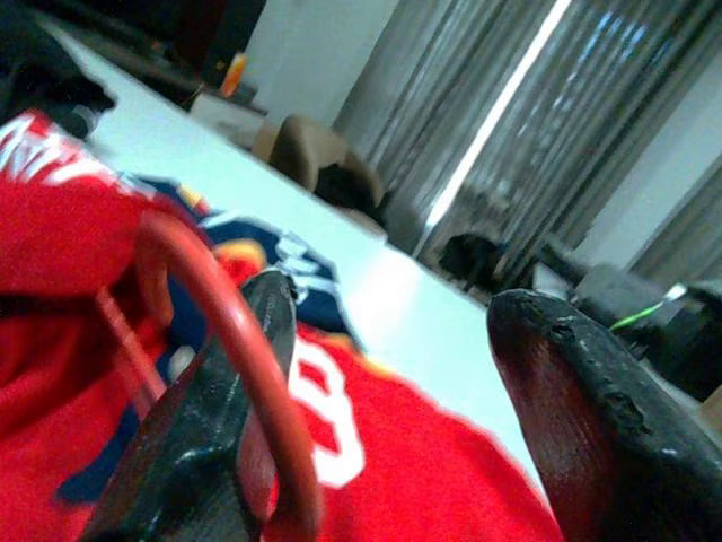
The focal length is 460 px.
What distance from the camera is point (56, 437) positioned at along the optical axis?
15.3cm

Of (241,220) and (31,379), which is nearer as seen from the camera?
(31,379)

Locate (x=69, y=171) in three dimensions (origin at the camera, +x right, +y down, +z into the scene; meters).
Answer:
(-0.134, -0.044, 0.208)

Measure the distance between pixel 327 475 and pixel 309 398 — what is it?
3.7cm

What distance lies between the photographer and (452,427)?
0.28 meters

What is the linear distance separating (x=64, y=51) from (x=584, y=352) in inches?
21.53

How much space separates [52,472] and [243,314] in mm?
136

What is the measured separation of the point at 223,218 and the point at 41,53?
27.7 cm

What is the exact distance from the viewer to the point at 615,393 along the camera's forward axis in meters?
0.06

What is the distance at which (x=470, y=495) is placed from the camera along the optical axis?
0.24m

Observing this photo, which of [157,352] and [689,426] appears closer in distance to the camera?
[689,426]

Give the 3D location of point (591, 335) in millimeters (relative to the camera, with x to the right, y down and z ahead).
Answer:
(36, 11, 71)

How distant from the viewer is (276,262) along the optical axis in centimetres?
31.9

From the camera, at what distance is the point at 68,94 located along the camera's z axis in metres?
0.43

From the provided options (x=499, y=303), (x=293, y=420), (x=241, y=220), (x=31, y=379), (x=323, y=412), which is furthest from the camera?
(x=241, y=220)

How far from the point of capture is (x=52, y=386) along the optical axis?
0.16 meters

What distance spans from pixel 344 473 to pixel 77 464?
9.8 centimetres

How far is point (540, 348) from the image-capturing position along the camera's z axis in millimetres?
78

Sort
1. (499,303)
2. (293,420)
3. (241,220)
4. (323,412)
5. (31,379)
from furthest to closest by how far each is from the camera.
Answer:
(241,220) → (323,412) → (31,379) → (499,303) → (293,420)

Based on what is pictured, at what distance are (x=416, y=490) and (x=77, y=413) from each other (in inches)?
5.77

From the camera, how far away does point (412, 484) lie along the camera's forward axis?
0.702 ft

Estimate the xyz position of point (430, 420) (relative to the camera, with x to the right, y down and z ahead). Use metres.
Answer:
(0.042, 0.093, 0.275)

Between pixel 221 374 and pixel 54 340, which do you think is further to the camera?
pixel 54 340
